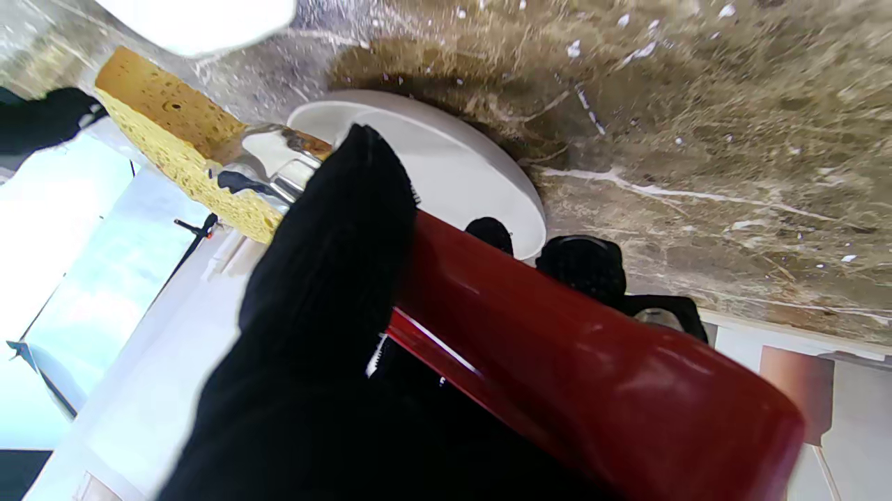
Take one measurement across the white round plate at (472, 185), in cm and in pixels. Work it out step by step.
Physical span ≈ 19.9 cm
Edges: (328, 94), (545, 229)
Apparent span = sqrt((545 - 328)^2 + (229 - 94)^2) = 256 px
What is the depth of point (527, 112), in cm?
25.5
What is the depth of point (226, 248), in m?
1.073
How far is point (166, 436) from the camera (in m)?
0.828
